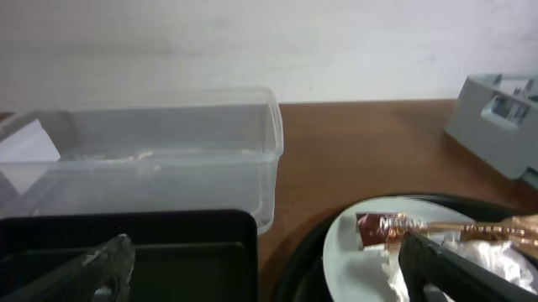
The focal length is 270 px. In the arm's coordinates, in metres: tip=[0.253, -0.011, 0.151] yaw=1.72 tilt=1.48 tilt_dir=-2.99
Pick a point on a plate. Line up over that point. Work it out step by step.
Plate: pixel (349, 260)
Where the gripper would land: below the picture
Error right in the picture ≈ 0.077 m
Error up in the picture ≈ 0.104 m
Picture right, in the arm's axes = (cos(yaw), sin(yaw)) = (cos(1.72), sin(1.72)) = (-0.149, 0.989)
Picture up, in the arm's axes = (-sin(yaw), cos(yaw)) = (-0.989, -0.149)
Move = error right × picture right + error up × picture up = 0.077 × (-0.149, 0.989) + 0.104 × (-0.989, -0.149) = (-0.114, 0.061) m
Goal = tip + move = (0.253, -0.011) + (-0.114, 0.061) = (0.139, 0.050) m
Distance to move = √((-0.114)² + 0.061²) = 0.129 m
Lined up to begin with (within 0.02 m)? 0.129 ≥ 0.02, so no
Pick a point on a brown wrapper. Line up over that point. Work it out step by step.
Brown wrapper: pixel (382, 231)
Where the gripper would land: below the picture
Error right in the picture ≈ 0.110 m
Error up in the picture ≈ 0.118 m
Picture right, in the arm's axes = (cos(yaw), sin(yaw)) = (cos(1.72), sin(1.72)) = (-0.149, 0.989)
Picture up, in the arm's axes = (-sin(yaw), cos(yaw)) = (-0.989, -0.149)
Move = error right × picture right + error up × picture up = 0.110 × (-0.149, 0.989) + 0.118 × (-0.989, -0.149) = (-0.133, 0.091) m
Goal = tip + move = (0.253, -0.011) + (-0.133, 0.091) = (0.120, 0.080) m
Distance to move = √((-0.133)² + 0.091²) = 0.161 m
Lined up to begin with (within 0.02 m)? 0.161 ≥ 0.02, so no
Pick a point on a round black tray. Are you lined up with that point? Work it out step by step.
Round black tray: pixel (298, 260)
Where the gripper would land: below the picture
Error right in the picture ≈ 0.028 m
Error up in the picture ≈ 0.099 m
Picture right, in the arm's axes = (cos(yaw), sin(yaw)) = (cos(1.72), sin(1.72)) = (-0.149, 0.989)
Picture up, in the arm's axes = (-sin(yaw), cos(yaw)) = (-0.989, -0.149)
Move = error right × picture right + error up × picture up = 0.028 × (-0.149, 0.989) + 0.099 × (-0.989, -0.149) = (-0.102, 0.013) m
Goal = tip + move = (0.253, -0.011) + (-0.102, 0.013) = (0.151, 0.002) m
Distance to move = √((-0.102)² + 0.013²) = 0.103 m
Lined up (within 0.02 m)? 0.103 ≥ 0.02, so no
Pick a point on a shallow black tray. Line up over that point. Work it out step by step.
Shallow black tray: pixel (151, 243)
Where the gripper would land: below the picture
Error right in the picture ≈ -0.124 m
Error up in the picture ≈ 0.129 m
Picture right, in the arm's axes = (cos(yaw), sin(yaw)) = (cos(1.72), sin(1.72)) = (-0.149, 0.989)
Picture up, in the arm's axes = (-sin(yaw), cos(yaw)) = (-0.989, -0.149)
Move = error right × picture right + error up × picture up = -0.124 × (-0.149, 0.989) + 0.129 × (-0.989, -0.149) = (-0.109, -0.142) m
Goal = tip + move = (0.253, -0.011) + (-0.109, -0.142) = (0.144, -0.153) m
Distance to move = √((-0.109)² + (-0.142)²) = 0.179 m
Lined up to begin with (within 0.02 m)? 0.179 ≥ 0.02, so no
